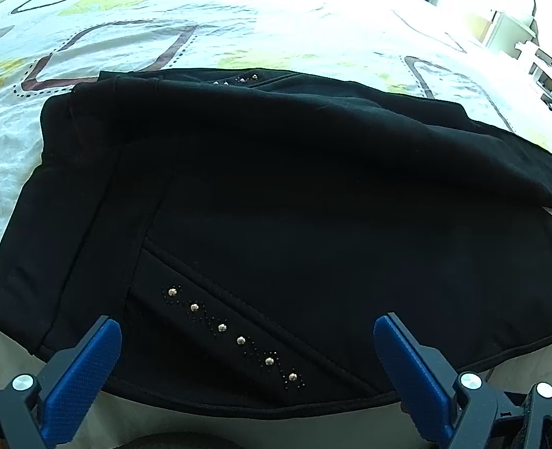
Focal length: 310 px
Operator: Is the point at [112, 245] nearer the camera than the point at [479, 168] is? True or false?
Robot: true
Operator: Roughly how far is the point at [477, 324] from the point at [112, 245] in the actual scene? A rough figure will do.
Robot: 257 mm
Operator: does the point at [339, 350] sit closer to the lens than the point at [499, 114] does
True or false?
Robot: true
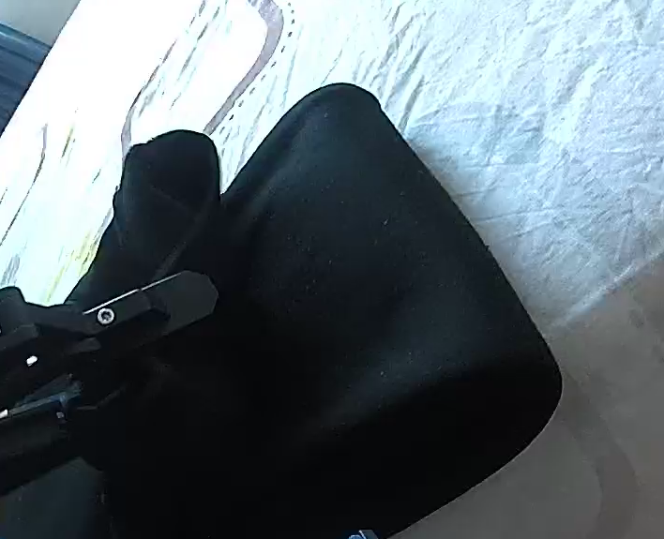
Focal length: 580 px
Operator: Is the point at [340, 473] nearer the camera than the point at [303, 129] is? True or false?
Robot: true
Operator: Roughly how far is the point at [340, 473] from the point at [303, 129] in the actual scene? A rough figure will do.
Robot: 135 mm
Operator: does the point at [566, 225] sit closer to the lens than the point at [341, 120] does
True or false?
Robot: true
